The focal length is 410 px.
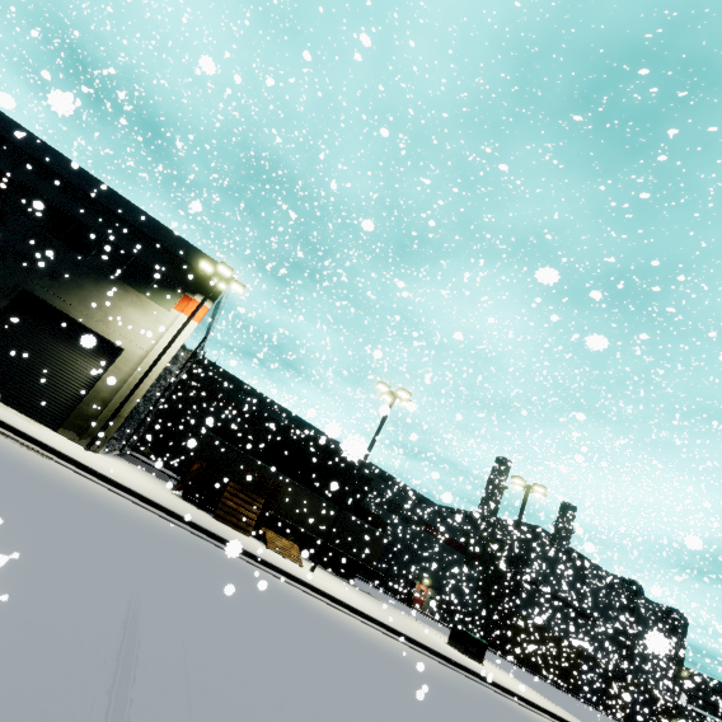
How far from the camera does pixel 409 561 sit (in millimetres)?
47362

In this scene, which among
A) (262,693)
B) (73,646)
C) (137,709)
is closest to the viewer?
(137,709)

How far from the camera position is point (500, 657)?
46796mm

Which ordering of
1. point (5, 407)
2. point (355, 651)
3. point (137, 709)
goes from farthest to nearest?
point (5, 407), point (355, 651), point (137, 709)

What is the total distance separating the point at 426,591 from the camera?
47.6m

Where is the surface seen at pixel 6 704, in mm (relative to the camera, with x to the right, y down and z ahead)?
(-2296, 2221, 2636)

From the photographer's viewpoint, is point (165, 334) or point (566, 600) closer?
point (165, 334)

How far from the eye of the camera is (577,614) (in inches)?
2211

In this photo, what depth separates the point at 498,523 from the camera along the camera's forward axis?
62.1 meters

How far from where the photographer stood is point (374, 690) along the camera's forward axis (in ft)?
25.0

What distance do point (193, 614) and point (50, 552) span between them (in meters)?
2.20

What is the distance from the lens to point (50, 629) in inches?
145

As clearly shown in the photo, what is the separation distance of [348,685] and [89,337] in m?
6.88

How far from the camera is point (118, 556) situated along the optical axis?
267 inches

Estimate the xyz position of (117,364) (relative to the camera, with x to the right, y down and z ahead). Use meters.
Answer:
(-11.63, 0.14, 18.98)

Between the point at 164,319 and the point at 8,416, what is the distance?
8100 mm

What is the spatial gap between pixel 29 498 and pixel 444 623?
1897 inches

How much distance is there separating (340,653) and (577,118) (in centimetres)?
1125

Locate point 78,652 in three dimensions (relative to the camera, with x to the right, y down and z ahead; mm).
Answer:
(-2483, 2548, 3571)

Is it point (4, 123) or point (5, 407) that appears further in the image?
point (4, 123)

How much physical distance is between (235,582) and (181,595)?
11.3 ft

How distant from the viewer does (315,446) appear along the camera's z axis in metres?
33.8

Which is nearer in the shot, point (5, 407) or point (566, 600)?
point (5, 407)
